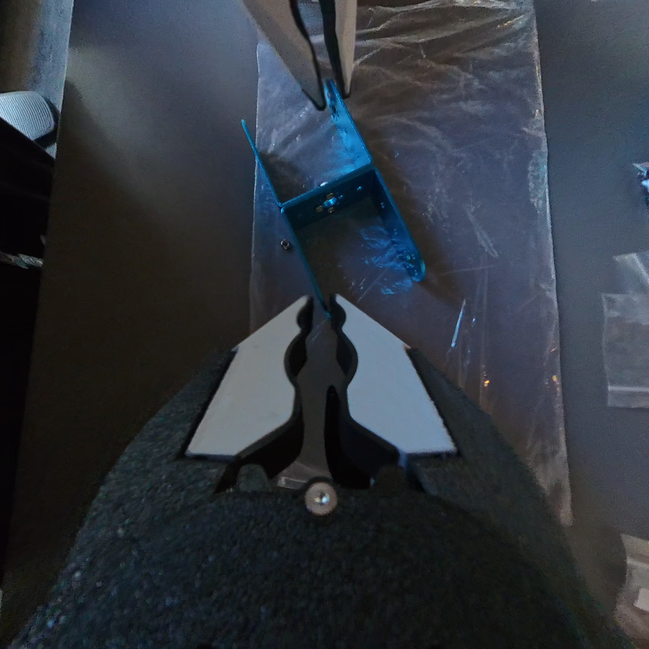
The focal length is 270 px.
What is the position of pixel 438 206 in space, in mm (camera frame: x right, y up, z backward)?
(69, 71, -164)

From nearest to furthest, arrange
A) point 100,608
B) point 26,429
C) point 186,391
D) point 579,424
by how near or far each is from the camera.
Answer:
point 100,608 < point 186,391 < point 579,424 < point 26,429

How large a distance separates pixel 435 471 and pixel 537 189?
18.0cm

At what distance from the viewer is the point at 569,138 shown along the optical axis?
6.33 inches

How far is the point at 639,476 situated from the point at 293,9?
0.29m

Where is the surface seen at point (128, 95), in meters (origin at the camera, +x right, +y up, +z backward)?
(-0.136, 0.159, -0.189)

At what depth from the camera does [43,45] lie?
1.13 m

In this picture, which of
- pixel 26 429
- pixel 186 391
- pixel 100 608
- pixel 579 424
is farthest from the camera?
pixel 26 429

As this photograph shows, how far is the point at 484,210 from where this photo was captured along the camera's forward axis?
0.16 metres

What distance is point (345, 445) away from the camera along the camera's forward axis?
0.249 ft

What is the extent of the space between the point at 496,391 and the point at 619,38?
22.5 centimetres

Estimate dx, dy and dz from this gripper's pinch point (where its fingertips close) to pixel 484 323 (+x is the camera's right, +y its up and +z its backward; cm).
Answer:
(9.2, -1.5, -0.3)

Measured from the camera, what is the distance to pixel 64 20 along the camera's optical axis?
3.735 ft

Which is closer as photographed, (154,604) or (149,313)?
(154,604)

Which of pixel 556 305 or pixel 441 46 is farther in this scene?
pixel 441 46

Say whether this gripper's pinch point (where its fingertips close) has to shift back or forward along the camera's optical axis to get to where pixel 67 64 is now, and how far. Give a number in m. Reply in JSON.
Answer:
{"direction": "forward", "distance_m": 0.044}

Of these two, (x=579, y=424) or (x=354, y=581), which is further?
(x=579, y=424)

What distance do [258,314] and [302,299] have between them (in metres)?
0.05

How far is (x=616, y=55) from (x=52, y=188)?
36.8 cm

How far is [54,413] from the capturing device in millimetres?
169

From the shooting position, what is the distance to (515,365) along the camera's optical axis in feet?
0.50

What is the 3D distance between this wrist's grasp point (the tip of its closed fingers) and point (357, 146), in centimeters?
8.8

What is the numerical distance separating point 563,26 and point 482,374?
0.722 feet

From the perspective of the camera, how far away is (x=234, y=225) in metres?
0.17

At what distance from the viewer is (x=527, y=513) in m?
0.05

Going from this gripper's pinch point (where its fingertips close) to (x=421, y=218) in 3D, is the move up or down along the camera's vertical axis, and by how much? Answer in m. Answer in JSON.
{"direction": "up", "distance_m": 0.049}

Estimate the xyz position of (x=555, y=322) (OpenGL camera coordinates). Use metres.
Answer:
(0.128, 0.001, -0.152)
